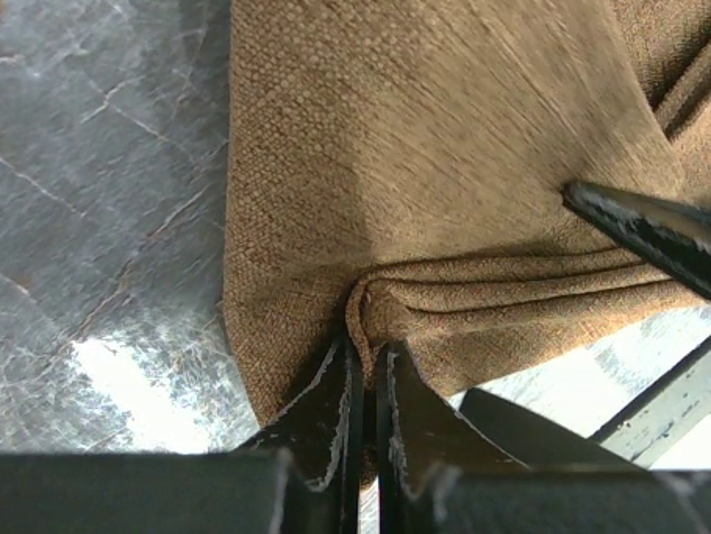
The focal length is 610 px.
The point at (110, 138): more than 7 centimeters from the lens or not? Format: JSON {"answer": true}
The point at (49, 121): more than 4 centimeters from the lens or not? Format: JSON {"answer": true}
The point at (335, 149): more than 5.8 centimeters from the lens or not? Format: JSON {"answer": true}
The point at (364, 0): more than 4 centimeters from the lens or not? Format: JSON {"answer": true}
The point at (200, 475): more than 5 centimeters from the lens or not? Format: JSON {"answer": false}
